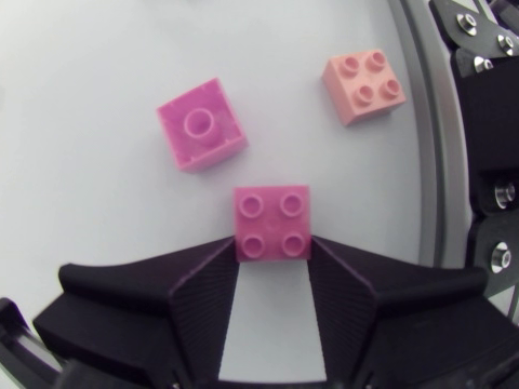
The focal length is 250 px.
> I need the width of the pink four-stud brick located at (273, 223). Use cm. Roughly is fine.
Something like 3 cm.
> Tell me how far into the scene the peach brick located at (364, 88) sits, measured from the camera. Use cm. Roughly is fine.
The depth is 10 cm.
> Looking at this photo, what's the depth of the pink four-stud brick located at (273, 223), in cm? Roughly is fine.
Depth: 10 cm.
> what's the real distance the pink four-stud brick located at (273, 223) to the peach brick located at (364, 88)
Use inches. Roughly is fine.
My estimate is 3 in.
